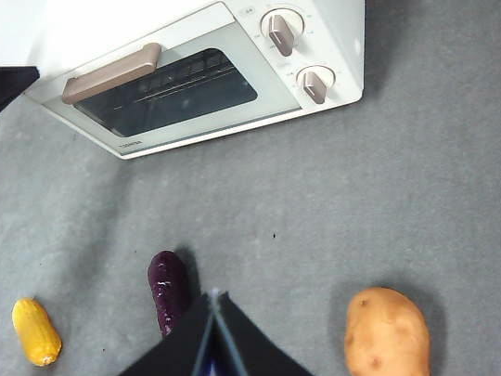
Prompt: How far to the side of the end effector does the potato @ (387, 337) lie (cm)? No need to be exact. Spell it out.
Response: thirteen centimetres to the right

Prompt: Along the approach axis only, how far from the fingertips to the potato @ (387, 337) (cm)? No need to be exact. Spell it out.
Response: fifteen centimetres

